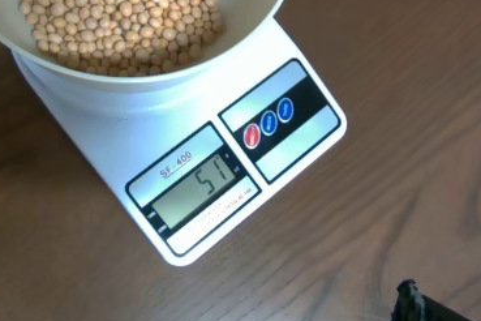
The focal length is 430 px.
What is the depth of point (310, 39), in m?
0.306
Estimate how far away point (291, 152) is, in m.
0.274
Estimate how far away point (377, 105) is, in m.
0.304
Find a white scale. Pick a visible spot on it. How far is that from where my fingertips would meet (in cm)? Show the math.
Where the fingertips would meet: at (190, 316), depth ≈ 9.5 cm
White scale: at (194, 148), depth ≈ 26.0 cm
Ahead = object depth − fingertip depth = 26.0 − 9.5 = 16.5 cm
Right of the fingertips ≈ 0.1 cm
Down from the fingertips ≈ -4.5 cm
Straight-line distance = √(ahead² + right² + down²) = √(16.5² + 0.1² + (-4.5)²) = 17.1 cm
